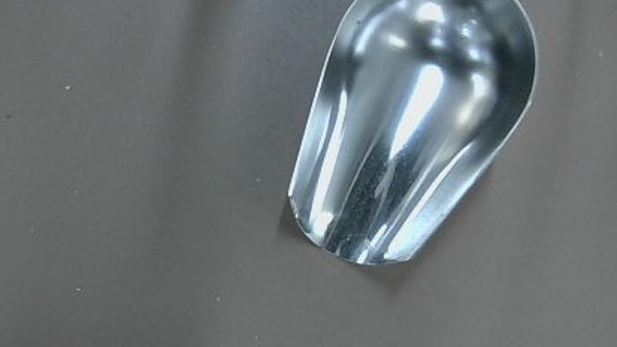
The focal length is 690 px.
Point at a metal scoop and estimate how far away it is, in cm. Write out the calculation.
Location: (428, 78)
Edges: (341, 23), (532, 84)
Apparent size = √((532 − 341)² + (84 − 23)²) = 201 px
Actual size ≈ 9.6 cm
Depth = focal length × actual size ÷ apparent size = 690 × 9.6 ÷ 201 = 33.0 cm
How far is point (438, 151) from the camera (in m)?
0.334
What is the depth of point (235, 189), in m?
0.353
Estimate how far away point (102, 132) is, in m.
0.353
